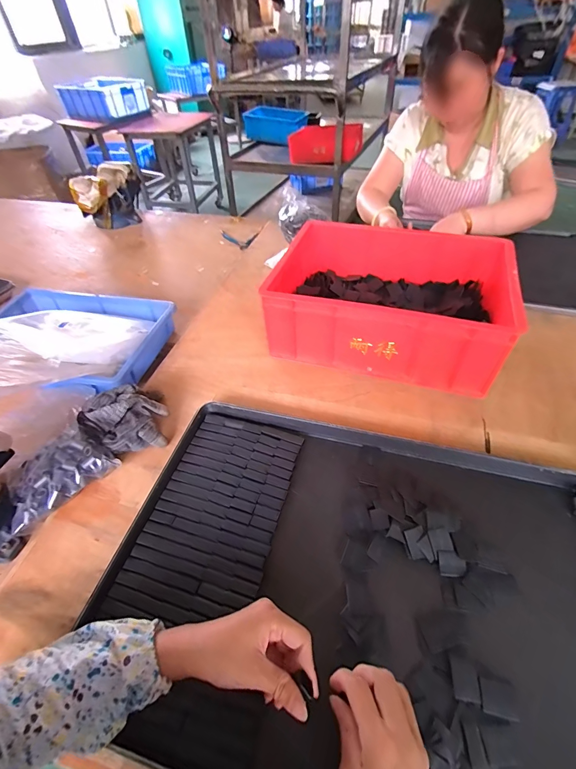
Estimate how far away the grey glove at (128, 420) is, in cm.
55.8
